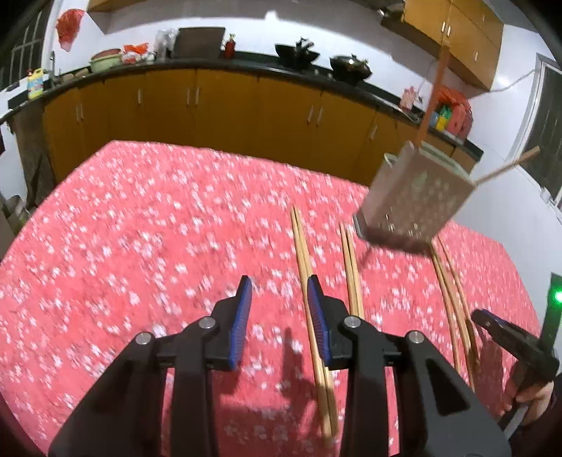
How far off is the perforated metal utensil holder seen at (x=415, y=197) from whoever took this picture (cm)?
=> About 22cm
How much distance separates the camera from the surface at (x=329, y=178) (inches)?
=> About 15in
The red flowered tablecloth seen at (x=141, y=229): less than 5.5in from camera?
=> No
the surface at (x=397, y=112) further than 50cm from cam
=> Yes
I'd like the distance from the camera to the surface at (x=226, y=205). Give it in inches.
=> About 10in
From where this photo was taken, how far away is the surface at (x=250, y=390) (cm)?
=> About 13cm
